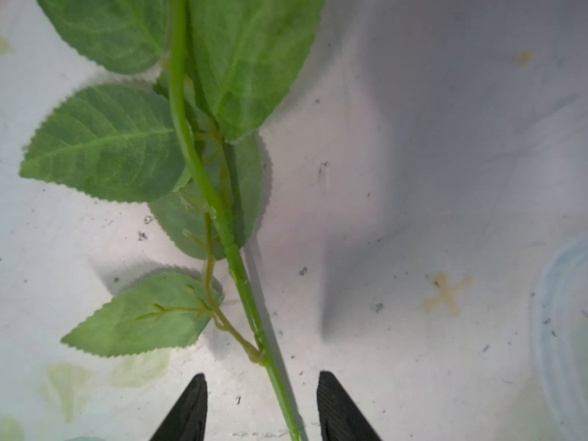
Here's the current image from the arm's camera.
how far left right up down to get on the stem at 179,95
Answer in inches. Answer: left by 1.0, up by 3.5
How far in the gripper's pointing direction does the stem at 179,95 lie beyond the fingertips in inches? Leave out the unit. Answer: 0.8
